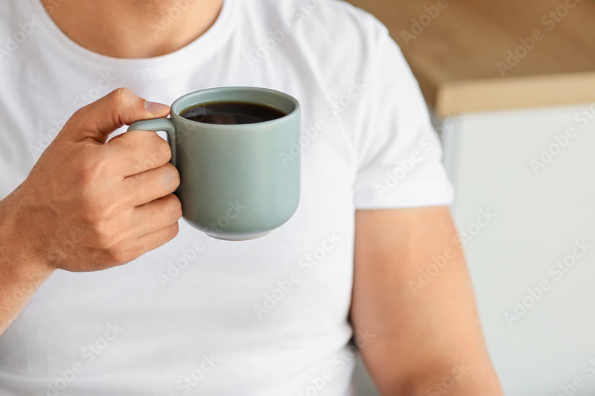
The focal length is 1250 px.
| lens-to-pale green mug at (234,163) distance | 85.9 centimeters |
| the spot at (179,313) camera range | 104.5 centimeters |
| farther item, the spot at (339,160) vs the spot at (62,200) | the spot at (339,160) |
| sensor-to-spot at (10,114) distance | 105.7 centimeters |
